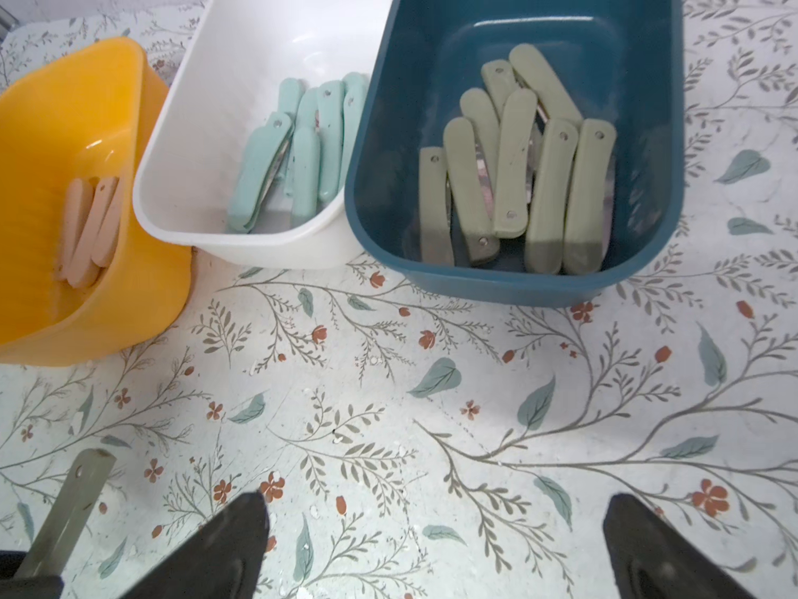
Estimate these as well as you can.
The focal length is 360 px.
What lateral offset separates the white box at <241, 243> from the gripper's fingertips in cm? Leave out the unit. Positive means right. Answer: -11.4
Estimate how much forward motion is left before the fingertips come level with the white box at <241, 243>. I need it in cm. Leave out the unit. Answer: 13.6
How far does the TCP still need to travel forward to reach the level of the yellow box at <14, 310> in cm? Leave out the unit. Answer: 18.8
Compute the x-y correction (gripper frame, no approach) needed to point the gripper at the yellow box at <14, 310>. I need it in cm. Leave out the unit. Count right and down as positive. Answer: -33.7, 3.7
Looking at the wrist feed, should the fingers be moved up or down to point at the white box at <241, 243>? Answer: up
